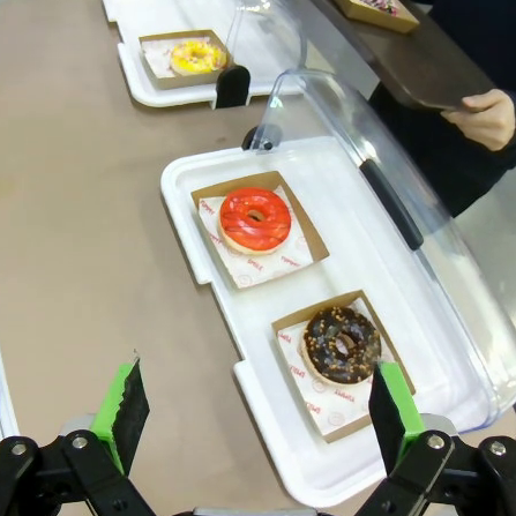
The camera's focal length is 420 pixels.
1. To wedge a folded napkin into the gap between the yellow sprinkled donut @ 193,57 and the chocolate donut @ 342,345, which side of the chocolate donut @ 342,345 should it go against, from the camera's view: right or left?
left
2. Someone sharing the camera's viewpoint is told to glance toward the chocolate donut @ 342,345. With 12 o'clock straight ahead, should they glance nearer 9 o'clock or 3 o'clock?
3 o'clock
